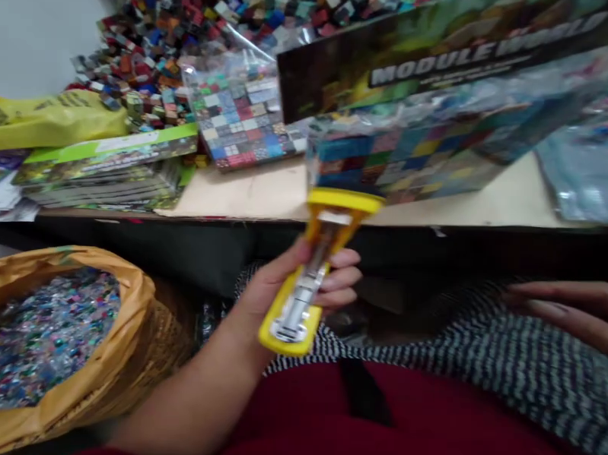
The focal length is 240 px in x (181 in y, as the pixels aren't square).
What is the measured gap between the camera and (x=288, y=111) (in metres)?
0.179

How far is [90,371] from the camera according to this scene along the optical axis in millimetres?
289

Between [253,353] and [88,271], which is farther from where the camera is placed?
[88,271]

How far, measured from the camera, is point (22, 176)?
30.0 cm

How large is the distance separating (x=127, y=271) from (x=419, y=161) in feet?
1.618

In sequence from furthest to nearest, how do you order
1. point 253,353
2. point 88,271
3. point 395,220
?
point 88,271, point 395,220, point 253,353

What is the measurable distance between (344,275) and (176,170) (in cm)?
35.0

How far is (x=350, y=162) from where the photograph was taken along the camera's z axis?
235 mm

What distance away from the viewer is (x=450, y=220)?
1.091 ft

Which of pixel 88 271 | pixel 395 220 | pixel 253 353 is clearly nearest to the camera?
pixel 253 353

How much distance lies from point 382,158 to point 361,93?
0.075 m

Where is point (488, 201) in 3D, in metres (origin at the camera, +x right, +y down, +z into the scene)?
(0.202, -0.040, 0.344)

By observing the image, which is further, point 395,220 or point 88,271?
point 88,271

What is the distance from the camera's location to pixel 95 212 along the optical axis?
337 mm

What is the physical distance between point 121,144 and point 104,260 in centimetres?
28.1

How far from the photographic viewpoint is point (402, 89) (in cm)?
19.3

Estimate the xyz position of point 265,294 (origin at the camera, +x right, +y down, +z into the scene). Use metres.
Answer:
(-0.032, 0.074, 0.200)

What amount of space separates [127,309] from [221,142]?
0.388 meters

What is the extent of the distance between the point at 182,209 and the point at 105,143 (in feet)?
0.732

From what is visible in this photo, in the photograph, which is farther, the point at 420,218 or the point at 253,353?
the point at 420,218

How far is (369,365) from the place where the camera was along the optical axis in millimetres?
285

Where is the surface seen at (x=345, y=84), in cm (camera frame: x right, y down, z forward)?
(2.6, -12.9, 18.0)

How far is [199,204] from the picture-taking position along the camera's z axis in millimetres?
339
